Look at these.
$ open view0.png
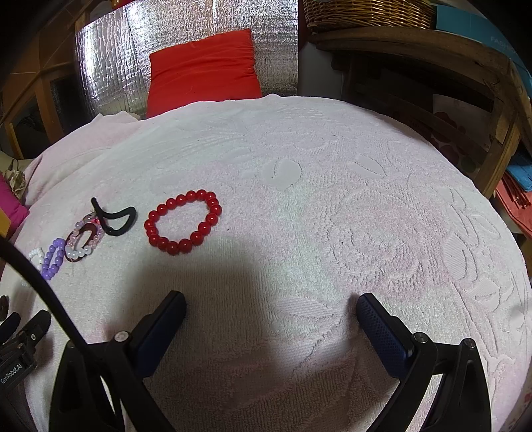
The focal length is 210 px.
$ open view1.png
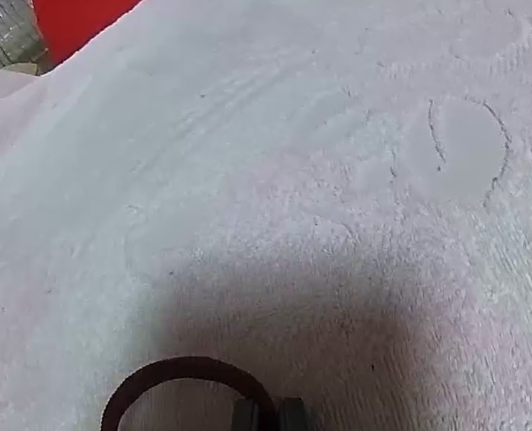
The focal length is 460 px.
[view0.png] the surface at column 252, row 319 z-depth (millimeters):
104
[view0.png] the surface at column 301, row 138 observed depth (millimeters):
250
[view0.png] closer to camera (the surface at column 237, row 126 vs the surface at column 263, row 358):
surface at column 263, row 358
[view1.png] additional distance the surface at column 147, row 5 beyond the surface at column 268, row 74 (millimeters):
208
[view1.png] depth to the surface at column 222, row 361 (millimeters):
138
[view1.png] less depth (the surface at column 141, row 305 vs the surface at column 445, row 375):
surface at column 445, row 375
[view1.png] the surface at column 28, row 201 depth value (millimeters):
287
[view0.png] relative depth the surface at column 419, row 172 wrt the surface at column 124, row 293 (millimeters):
98
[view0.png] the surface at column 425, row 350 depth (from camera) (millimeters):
50
